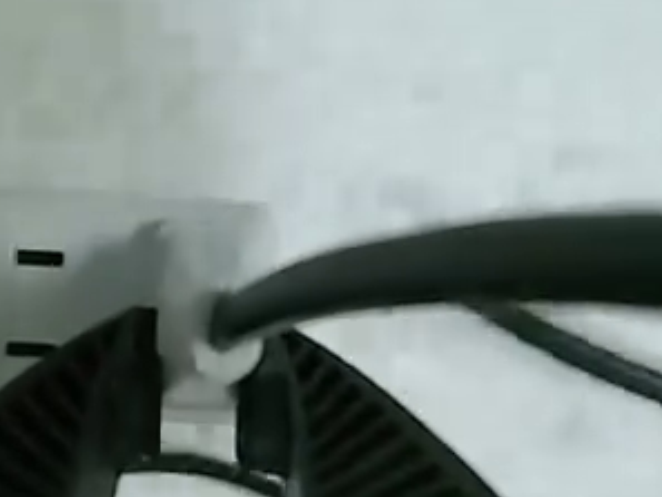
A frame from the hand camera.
Tell me how far it is between the small white plug near column 221, row 362 and the surface at column 143, row 408.
~0.011 meters

Ranking the surface at column 99, row 368 and the surface at column 614, row 451 by distance from the camera, which comes out farther?
The surface at column 614, row 451

How much distance separates the camera from the surface at column 143, row 408?
~0.122 meters

If you measured from the camera, how much farther would the surface at column 393, row 25 be than the small white plug near column 221, row 362?
~0.059 meters

How far would I have to move to get from the surface at column 420, row 152 to the surface at column 614, row 451 in a straight line?
~0.063 meters

